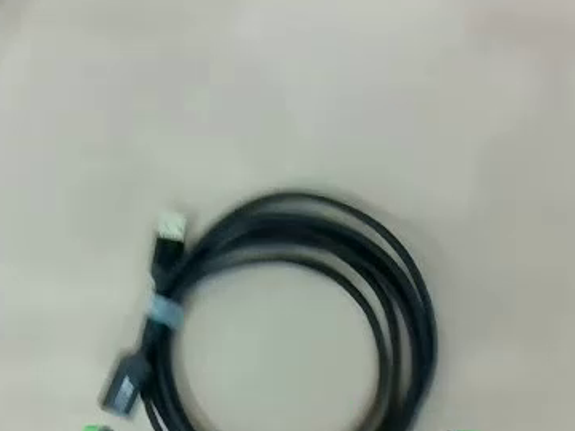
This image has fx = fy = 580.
**Question:** How far is the spot at 385,34 from me, looking through this camera? (in cm) Format: JSON
**Answer:** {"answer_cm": 29.0}

**Question:** 40 centimeters — is the spot at 34,387 closer than that to the camera? Format: JSON
**Answer:** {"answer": true}

**Question:** Depth estimate for the spot at 374,74, please. (in cm) Format: JSON
**Answer:** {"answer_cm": 28.9}

**Question:** Distance of the spot at 401,181 relative to the spot at 395,5? (in cm) Format: JSON
**Answer:** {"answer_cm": 9.4}

**Question:** Is the spot at 460,8 at less than 70 centimeters from the camera? Format: JSON
**Answer:** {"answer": true}

**Question:** How much distance separates the camera from the spot at 395,5? (in cm) Format: JSON
**Answer:** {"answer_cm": 29.0}

